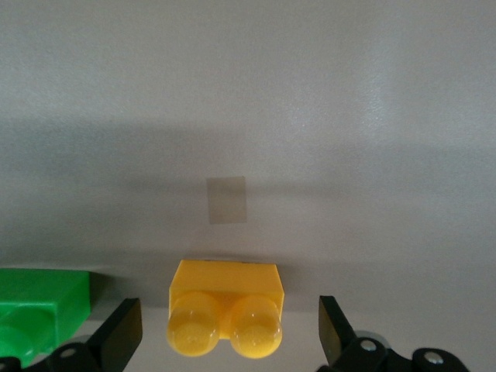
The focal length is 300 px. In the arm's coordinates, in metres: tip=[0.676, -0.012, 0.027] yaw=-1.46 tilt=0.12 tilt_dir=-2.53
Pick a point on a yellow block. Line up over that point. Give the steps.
Yellow block: at (219, 298)
Going straight down, the gripper lands at: (231, 302)
Error right in the image ≈ -0.007 m
Error up in the image ≈ 0.003 m
Image right, in the arm's axes = (cos(yaw), sin(yaw)) = (cos(-1.46), sin(-1.46)) = (0.111, -0.994)
Image up, in the arm's axes = (-sin(yaw), cos(yaw)) = (0.994, 0.111)
Move = error right × image right + error up × image up = -0.007 × (0.111, -0.994) + 0.003 × (0.994, 0.111) = (0.002, 0.007) m
Target = tip + move = (0.676, -0.012) + (0.002, 0.007) = (0.678, -0.005) m
Distance to move = √(0.002² + 0.007²) = 0.007 m
Already lined up (within 0.02 m)? 0.007 < 0.02, so yes
